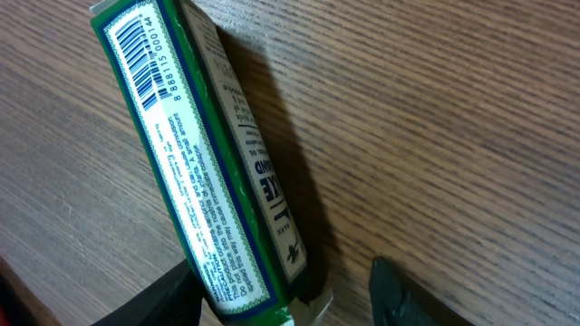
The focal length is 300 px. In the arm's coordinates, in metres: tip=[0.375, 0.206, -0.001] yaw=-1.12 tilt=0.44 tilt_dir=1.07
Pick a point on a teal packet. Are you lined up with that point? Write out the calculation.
Teal packet: pixel (196, 127)
Spot straight below the gripper: (286, 269)
Gap right in the picture ≈ -0.018 m
Gap up in the picture ≈ 0.044 m
Picture right, in the arm's axes = (cos(yaw), sin(yaw)) = (cos(-1.12), sin(-1.12)) = (0.436, -0.900)
Picture up, in the arm's axes = (-sin(yaw), cos(yaw)) = (0.900, 0.436)
Move = gap right × picture right + gap up × picture up = -0.018 × (0.436, -0.900) + 0.044 × (0.900, 0.436) = (0.032, 0.035) m
Goal = tip + move = (0.375, 0.206) + (0.032, 0.035) = (0.407, 0.241) m
Distance to move = √(0.032² + 0.035²) = 0.047 m
Lined up (within 0.02 m)? 0.047 ≥ 0.02, so no
